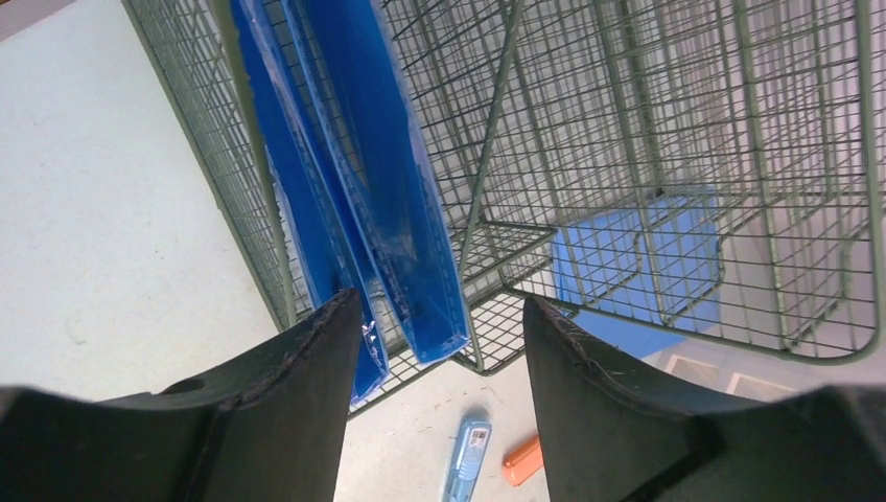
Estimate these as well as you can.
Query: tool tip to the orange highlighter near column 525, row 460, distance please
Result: Something like 30.6 cm.
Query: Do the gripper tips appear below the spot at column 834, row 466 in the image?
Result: No.
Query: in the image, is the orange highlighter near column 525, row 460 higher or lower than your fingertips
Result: The orange highlighter near column 525, row 460 is lower in the image.
